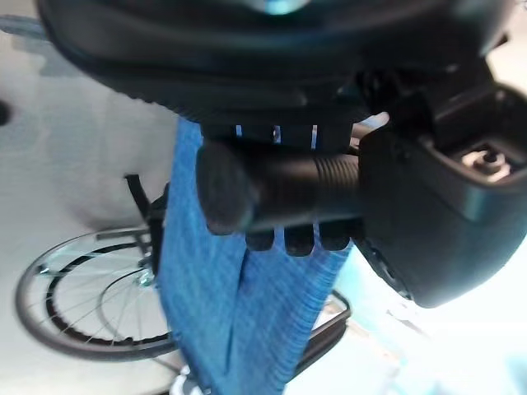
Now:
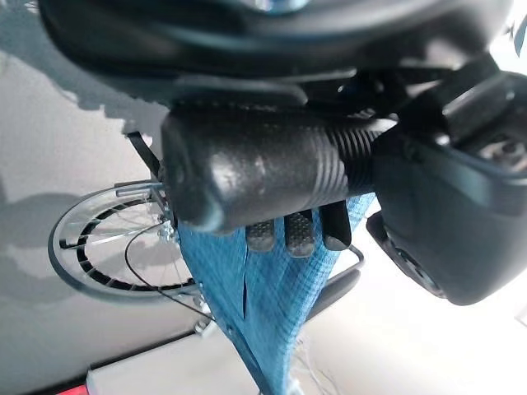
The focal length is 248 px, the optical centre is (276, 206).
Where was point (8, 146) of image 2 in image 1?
out of view
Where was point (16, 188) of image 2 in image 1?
out of view
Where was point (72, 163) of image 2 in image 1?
[58, 203]
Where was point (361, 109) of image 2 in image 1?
on the gripper
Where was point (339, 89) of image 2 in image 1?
on the gripper
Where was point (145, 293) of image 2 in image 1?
[119, 346]
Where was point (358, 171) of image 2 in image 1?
on the gripper
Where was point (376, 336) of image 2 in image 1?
out of view
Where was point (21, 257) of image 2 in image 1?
out of view
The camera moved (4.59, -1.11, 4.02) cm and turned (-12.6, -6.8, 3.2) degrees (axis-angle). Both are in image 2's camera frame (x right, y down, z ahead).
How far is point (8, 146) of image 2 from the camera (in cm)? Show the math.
In image 1: out of view, so can't triangulate
Depth ≈ 55.6 cm
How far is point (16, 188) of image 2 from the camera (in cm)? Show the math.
In image 1: out of view, so can't triangulate
Depth ≈ 60.2 cm
